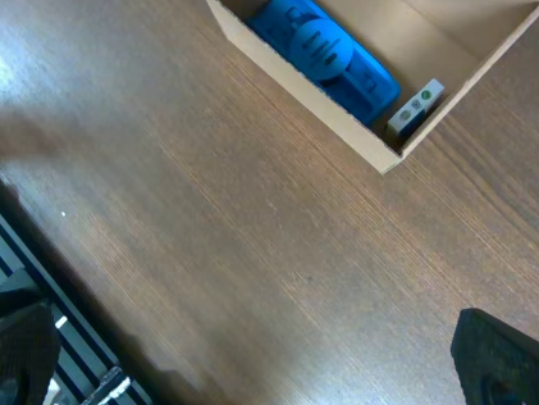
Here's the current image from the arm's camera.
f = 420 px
Prompt: Measure the gap from the fingertips to the box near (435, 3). [cm] Reply in plain English.
Response: The separation between the fingertips and the box measures 34.2 cm.

